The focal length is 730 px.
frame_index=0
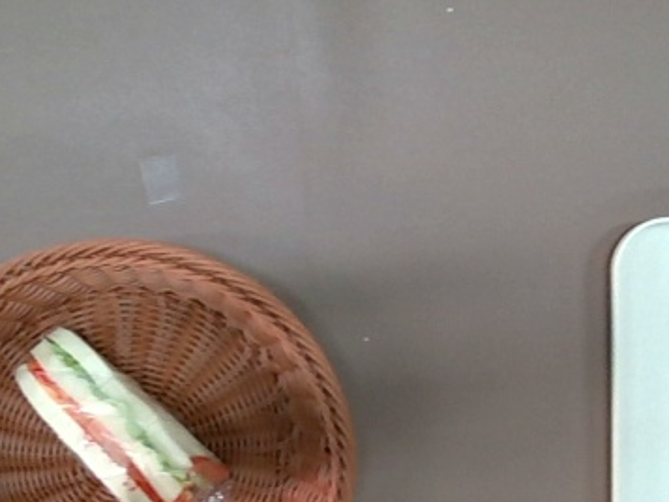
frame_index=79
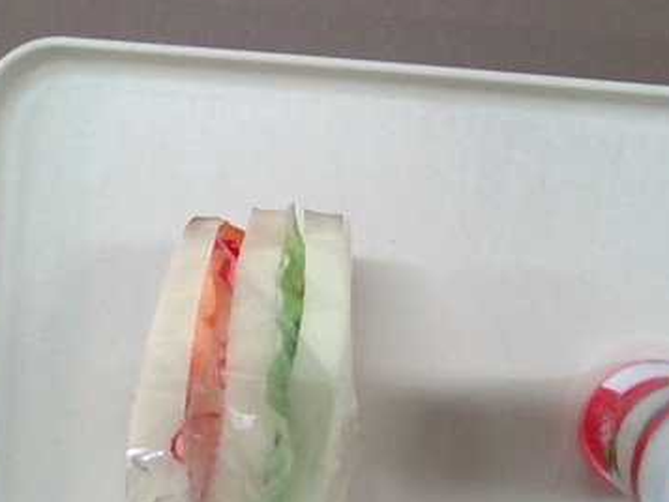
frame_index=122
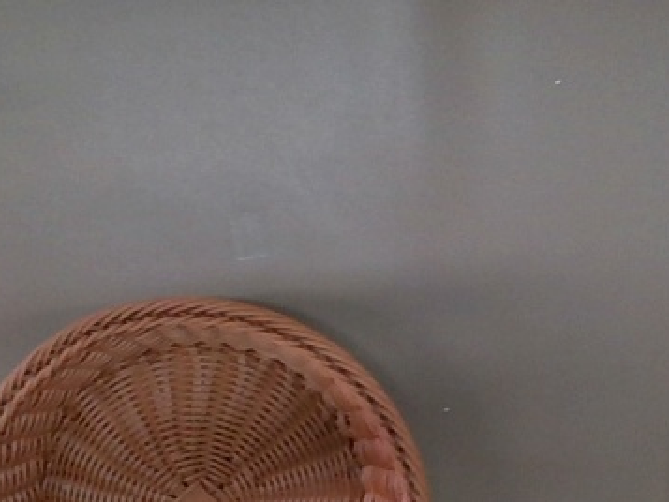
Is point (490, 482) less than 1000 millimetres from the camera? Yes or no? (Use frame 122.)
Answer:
yes
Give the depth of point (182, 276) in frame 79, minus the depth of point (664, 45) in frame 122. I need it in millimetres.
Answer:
-315 millimetres
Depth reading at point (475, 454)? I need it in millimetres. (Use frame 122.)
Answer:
502 millimetres
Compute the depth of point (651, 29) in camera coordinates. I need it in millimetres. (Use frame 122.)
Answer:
488 millimetres
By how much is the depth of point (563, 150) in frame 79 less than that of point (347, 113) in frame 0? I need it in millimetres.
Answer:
231 millimetres
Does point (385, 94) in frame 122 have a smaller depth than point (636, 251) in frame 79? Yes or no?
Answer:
no
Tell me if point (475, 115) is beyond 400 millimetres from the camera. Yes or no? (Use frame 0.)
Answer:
yes
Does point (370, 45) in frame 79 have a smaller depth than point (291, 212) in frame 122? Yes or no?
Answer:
yes
